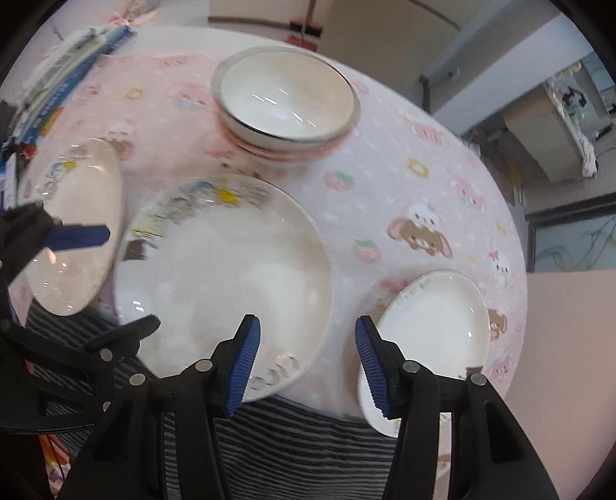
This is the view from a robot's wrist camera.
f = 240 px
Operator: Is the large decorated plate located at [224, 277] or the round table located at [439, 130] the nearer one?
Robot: large decorated plate
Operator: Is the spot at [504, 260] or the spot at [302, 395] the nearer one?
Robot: spot at [302, 395]
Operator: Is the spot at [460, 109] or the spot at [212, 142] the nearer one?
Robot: spot at [212, 142]
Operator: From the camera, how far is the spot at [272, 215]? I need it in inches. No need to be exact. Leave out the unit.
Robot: 8
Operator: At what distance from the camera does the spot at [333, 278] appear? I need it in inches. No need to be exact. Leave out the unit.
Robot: 8
